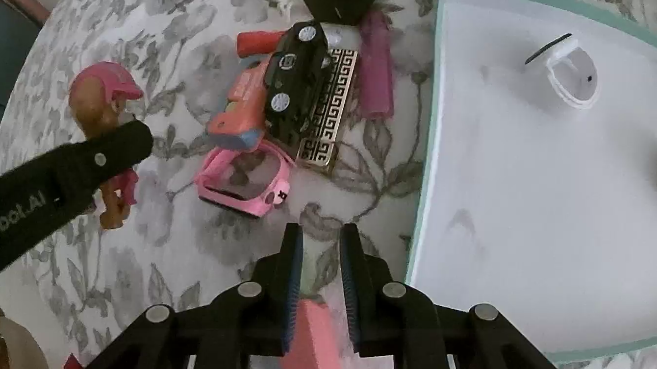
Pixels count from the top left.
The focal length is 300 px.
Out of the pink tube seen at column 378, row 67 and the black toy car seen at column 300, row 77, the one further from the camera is the pink tube.
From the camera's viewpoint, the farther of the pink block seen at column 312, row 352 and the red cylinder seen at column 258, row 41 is the red cylinder.
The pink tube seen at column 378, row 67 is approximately 2 cm in width.
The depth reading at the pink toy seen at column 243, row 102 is 18 cm.
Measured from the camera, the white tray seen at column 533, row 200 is 14 cm away.
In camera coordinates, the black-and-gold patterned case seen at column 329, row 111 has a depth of 18 cm.
